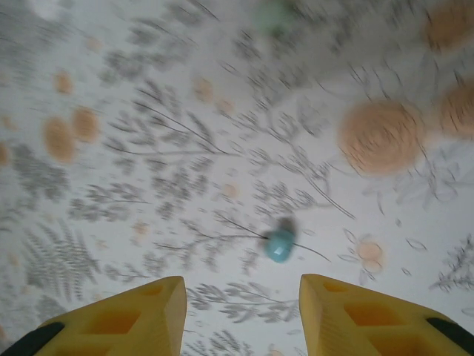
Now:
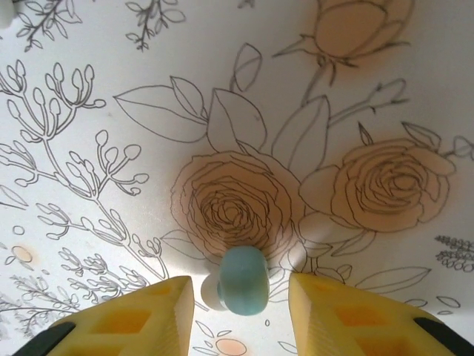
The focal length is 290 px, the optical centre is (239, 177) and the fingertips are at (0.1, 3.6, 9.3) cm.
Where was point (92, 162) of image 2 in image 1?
[293, 117]
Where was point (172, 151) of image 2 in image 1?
[343, 105]
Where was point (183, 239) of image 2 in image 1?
[343, 161]
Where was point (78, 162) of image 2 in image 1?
[284, 118]
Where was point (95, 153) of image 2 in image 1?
[296, 112]
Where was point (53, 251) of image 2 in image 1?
[250, 184]
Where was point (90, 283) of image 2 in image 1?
[270, 207]
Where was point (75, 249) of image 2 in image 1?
[266, 180]
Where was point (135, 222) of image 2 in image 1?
[312, 153]
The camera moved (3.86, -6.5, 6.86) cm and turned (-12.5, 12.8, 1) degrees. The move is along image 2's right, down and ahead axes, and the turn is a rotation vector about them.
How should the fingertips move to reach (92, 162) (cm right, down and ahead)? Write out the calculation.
In image 1: (293, 117)
Lens distortion: small
With the camera's turn undone = (293, 117) rotated by (12.5, -12.8, -1) degrees = (227, 48)
Shift in x = 227 - 92 = 135 px
Pixels from centre = 227 - 239 = -12 px
Depth = (focal length × move right - pixels from centre × move ahead) / shift = (290 × 3.86 - (-12) × 6.86) / 135 = (1119.4 - (-82.32)) / 135 = 1201.72 / 135 = 8.9 cm
Right of the camera = (x - centre x) × depth / focal length = (92 - 239) × 8.9 / 290 = -4.5 cm
Down from the camera = (y - centre y) × depth / focal length = (162 - 177) × 8.9 / 290 = -0.5 cm
Offset = (right, down, depth) - fingertips = (-4.5, -0.5, 8.9) - (0.1, 3.6, 9.3) = (-4.6, -4.1, -0.4) cm
If I closed now, would that point be between the fingertips? no
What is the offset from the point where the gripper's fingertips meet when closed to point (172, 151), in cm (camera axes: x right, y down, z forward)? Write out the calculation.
In image 1: (343, 105)
Lens distortion: small
With the camera's turn undone = (343, 105) rotated by (12.5, -12.8, -1) degrees = (278, 37)
Shift in y = 37 - 151 = -114 px
Pixels from centre = 37 - 177 = -140 px
Depth = (focal length × move down - pixels from centre × move ahead) / shift = (290 × (-6.5) - (-140) × 6.86) / (-114) = (-1885 - (-960.4)) / (-114) = -924.6 / (-114) = 8.1 cm
Right of the camera = (x - centre x) × depth / focal length = (172 - 239) × 8.1 / 290 = -1.9 cm
Down from the camera = (y - centre y) × depth / focal length = (151 - 177) × 8.1 / 290 = -0.7 cm
Offset = (right, down, depth) - fingertips = (-1.9, -0.7, 8.1) - (0.1, 3.6, 9.3) = (-2.0, -4.3, -1.2) cm
If I closed now, would that point be between the fingertips? no
